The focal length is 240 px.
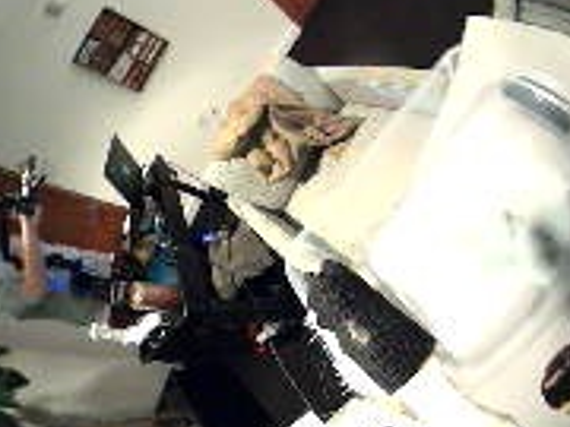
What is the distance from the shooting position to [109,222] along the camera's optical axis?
1.928 metres

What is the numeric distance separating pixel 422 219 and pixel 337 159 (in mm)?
625

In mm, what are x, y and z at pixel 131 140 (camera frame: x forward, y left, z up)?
(1847, 1374, 654)

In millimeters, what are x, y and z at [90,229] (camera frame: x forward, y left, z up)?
(1825, 1816, -158)

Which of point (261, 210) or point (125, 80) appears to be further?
point (125, 80)

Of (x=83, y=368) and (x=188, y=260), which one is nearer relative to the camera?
(x=188, y=260)

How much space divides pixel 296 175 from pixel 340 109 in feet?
1.271

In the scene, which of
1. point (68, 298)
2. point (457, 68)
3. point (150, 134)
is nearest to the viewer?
point (457, 68)

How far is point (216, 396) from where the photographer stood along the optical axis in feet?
3.830

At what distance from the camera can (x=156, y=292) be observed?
2.098 ft

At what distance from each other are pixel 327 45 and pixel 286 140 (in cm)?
168.3

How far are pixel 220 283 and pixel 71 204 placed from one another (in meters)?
1.633

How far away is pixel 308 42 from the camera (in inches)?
83.84

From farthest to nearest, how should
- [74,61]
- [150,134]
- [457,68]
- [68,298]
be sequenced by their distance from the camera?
[150,134] > [74,61] > [68,298] > [457,68]

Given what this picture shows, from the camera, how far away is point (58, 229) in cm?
162.2

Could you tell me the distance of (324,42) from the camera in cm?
195.9

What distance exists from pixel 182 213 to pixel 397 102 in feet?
3.273

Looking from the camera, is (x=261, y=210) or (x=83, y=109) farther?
(x=83, y=109)

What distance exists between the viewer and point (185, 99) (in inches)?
77.92

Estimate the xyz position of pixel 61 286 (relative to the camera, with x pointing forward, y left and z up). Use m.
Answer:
(0.678, 0.864, -0.292)

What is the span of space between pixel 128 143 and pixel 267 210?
5.372 feet

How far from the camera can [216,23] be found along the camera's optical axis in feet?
5.950

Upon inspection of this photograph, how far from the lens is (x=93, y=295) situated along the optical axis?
2.499 ft
